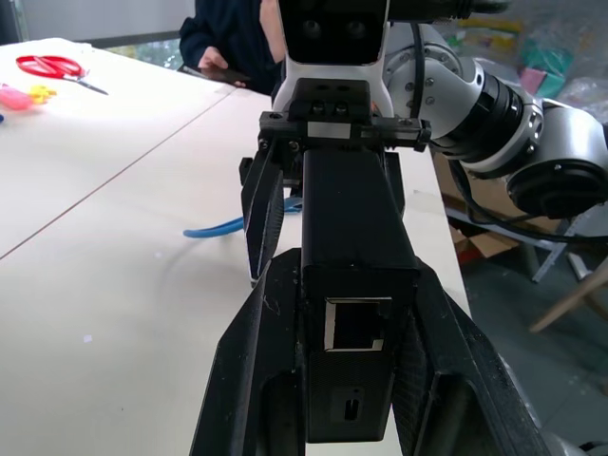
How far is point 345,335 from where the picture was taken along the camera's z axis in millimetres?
72

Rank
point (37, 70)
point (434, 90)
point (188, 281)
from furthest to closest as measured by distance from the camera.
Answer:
point (37, 70) → point (188, 281) → point (434, 90)

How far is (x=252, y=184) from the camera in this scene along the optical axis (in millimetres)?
146

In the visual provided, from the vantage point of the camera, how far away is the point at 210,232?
0.338m

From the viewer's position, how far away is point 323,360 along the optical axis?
0.074m

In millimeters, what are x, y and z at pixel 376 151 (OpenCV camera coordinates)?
(29, -32, 150)

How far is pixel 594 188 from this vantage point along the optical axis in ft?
0.809

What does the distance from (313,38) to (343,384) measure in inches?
5.00

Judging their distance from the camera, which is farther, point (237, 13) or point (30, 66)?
point (237, 13)

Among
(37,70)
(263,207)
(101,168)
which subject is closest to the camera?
(263,207)

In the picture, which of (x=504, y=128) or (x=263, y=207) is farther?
(x=504, y=128)

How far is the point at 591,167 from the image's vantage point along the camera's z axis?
9.52 inches

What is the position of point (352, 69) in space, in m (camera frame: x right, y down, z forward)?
(0.020, -0.069, 0.157)

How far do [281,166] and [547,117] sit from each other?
0.703ft

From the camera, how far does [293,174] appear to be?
16.0 cm

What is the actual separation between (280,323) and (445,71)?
21.4 cm

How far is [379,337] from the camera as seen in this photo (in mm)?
72

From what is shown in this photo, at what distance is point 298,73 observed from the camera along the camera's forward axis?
0.161m

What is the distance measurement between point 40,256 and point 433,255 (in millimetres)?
358

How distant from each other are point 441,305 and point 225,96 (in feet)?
2.230

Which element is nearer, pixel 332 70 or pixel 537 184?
pixel 332 70

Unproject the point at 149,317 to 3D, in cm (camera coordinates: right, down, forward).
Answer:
(-10.8, 6.0, 25.9)
